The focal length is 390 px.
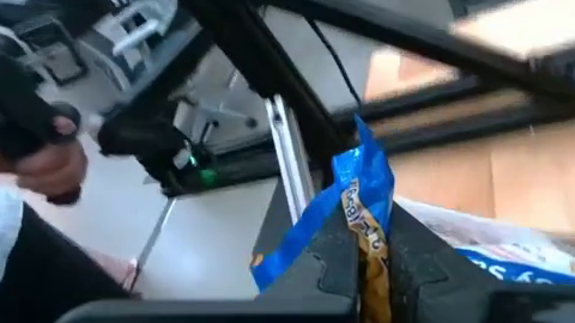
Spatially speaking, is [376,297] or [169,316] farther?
[376,297]

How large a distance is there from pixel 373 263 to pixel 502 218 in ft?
0.793

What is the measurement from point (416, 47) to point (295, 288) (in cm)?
25.2

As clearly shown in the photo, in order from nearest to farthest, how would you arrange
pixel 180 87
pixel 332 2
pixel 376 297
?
pixel 376 297
pixel 332 2
pixel 180 87

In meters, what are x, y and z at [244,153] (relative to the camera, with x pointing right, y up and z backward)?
(-0.055, 0.010, -0.521)

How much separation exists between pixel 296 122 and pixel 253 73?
2.44 inches

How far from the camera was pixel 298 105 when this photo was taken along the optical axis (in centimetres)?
35.7

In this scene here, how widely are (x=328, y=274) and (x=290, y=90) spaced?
0.291 meters

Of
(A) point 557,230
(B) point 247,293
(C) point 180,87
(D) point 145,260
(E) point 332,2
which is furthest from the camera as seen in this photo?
(D) point 145,260

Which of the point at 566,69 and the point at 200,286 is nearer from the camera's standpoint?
the point at 566,69

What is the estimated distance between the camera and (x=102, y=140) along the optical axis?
44.1 cm

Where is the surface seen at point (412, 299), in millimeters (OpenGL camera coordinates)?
(21, -23, -63)

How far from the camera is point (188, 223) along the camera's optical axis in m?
2.005

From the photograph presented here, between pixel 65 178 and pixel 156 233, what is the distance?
6.129ft

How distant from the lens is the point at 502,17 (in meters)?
0.416

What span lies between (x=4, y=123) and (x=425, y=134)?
1.155 feet

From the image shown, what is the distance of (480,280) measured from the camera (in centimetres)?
6.0

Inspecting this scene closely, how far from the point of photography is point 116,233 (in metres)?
2.355

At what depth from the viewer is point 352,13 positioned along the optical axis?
0.934ft

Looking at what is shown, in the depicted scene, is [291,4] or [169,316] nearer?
[169,316]

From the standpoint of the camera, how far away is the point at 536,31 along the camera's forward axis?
14.73 inches

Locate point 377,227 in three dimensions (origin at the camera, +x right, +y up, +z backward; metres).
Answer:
(0.020, -0.015, -0.084)

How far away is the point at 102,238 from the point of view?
2418 mm
